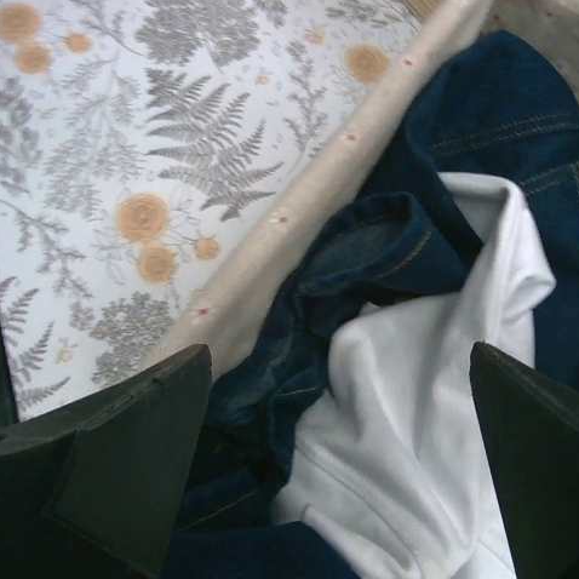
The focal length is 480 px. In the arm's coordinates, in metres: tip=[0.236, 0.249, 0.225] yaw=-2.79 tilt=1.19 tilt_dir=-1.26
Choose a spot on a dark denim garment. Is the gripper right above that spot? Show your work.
Dark denim garment: at (496, 113)
Going straight down, the gripper lands at: (321, 393)
Offset right in the picture ≈ 0.093 m
Offset up in the picture ≈ 0.153 m
Picture right, in the arm's axes = (cos(yaw), sin(yaw)) = (cos(-2.79), sin(-2.79)) = (-0.939, -0.344)
Picture up, in the arm's axes = (-sin(yaw), cos(yaw)) = (0.344, -0.939)
Move = offset right × picture right + offset up × picture up = 0.093 × (-0.939, -0.344) + 0.153 × (0.344, -0.939) = (-0.035, -0.176) m
Target = tip + move = (0.236, 0.249) + (-0.035, -0.176) = (0.201, 0.073) m
Distance to move = √((-0.035)² + (-0.176)²) = 0.179 m
Lined up (within 0.02 m)? 0.179 ≥ 0.02, so no
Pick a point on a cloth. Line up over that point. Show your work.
Cloth: at (390, 481)
Going straight down, the gripper lands at: (321, 393)
Offset right in the picture ≈ 0.033 m
Offset up in the picture ≈ -0.043 m
Picture right, in the arm's axes = (cos(yaw), sin(yaw)) = (cos(-2.79), sin(-2.79)) = (-0.939, -0.344)
Picture up, in the arm's axes = (-sin(yaw), cos(yaw)) = (0.344, -0.939)
Move = offset right × picture right + offset up × picture up = 0.033 × (-0.939, -0.344) + (-0.043) × (0.344, -0.939) = (-0.046, 0.029) m
Target = tip + move = (0.236, 0.249) + (-0.046, 0.029) = (0.190, 0.278) m
Distance to move = √((-0.046)² + 0.029²) = 0.054 m
Lined up before moving (within 0.02 m)? 0.054 ≥ 0.02, so no
